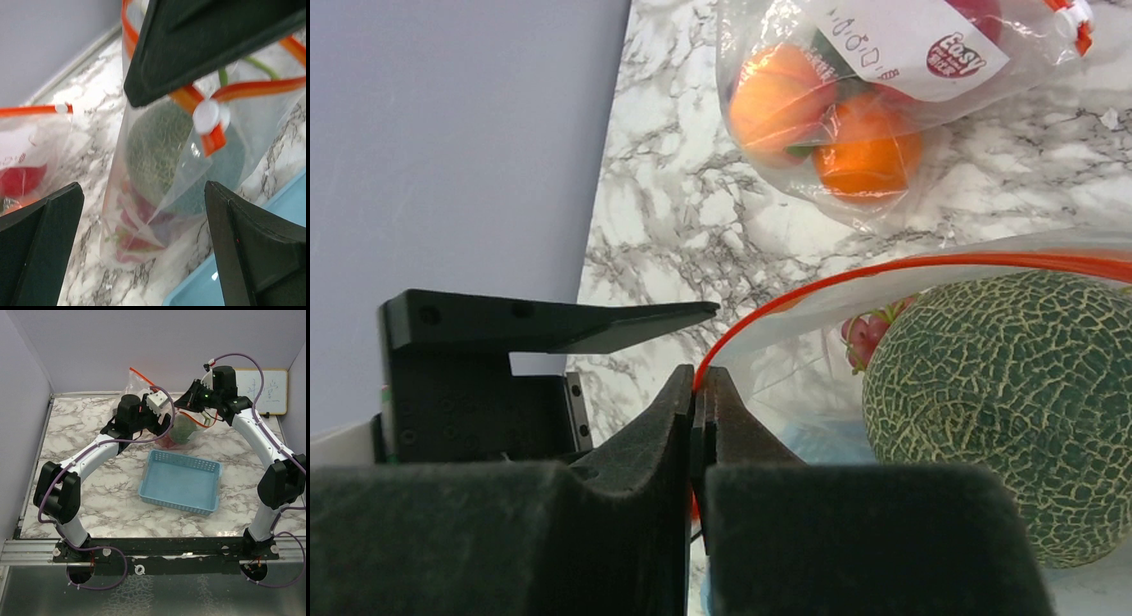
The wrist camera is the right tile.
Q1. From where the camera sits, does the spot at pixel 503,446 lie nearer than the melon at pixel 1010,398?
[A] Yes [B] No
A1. B

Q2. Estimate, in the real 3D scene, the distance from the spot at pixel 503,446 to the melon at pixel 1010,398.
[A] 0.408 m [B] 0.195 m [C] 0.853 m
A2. B

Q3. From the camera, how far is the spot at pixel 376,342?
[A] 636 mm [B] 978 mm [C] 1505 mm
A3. A

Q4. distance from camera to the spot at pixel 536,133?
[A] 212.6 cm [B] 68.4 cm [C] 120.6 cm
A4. B

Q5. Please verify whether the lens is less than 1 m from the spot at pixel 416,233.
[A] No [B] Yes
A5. B

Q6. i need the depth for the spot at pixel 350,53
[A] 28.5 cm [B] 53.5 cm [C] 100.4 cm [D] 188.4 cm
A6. B

